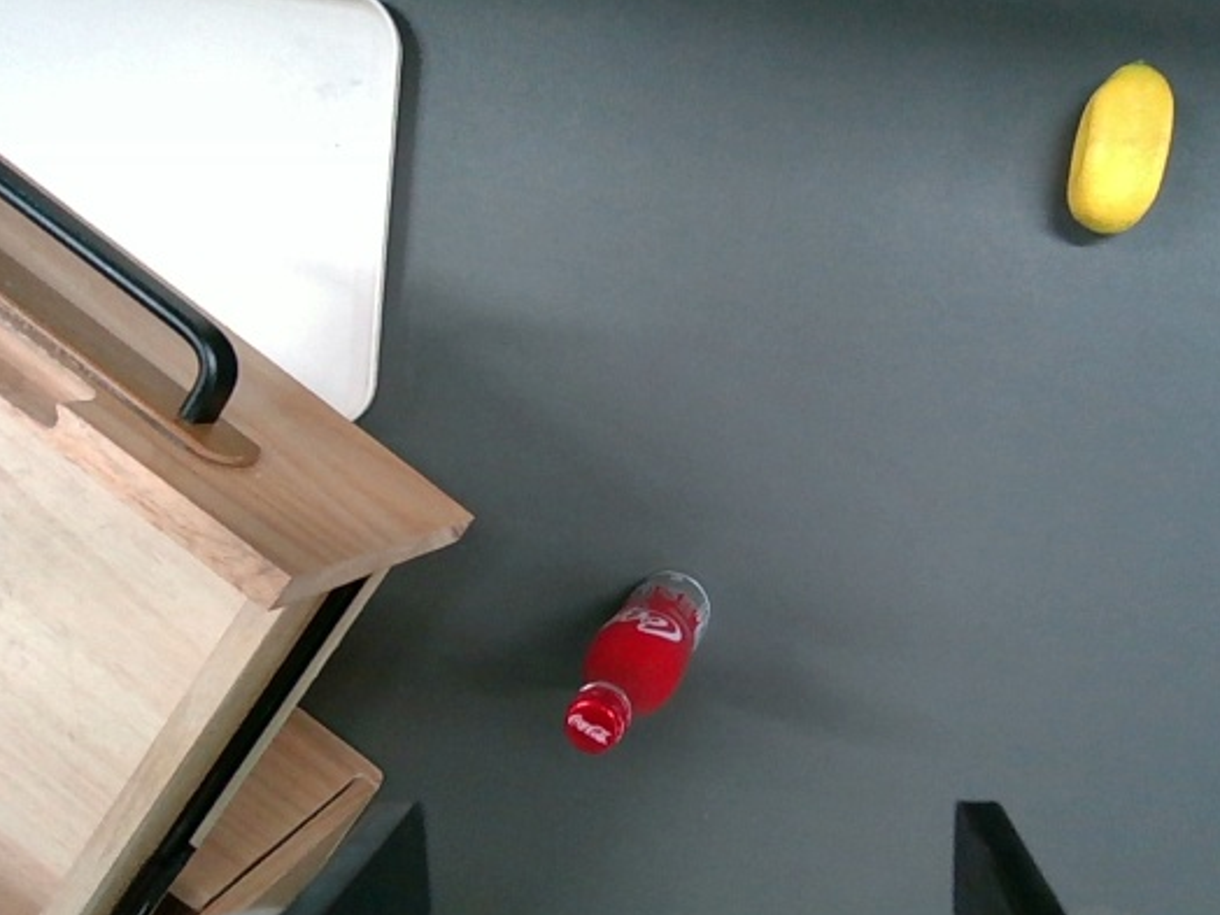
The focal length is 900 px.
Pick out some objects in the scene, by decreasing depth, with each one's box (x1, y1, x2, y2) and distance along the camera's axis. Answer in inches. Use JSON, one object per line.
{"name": "yellow mango", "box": [1066, 61, 1173, 235], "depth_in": 18.8}
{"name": "red soda bottle", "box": [566, 570, 710, 754], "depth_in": 18.4}

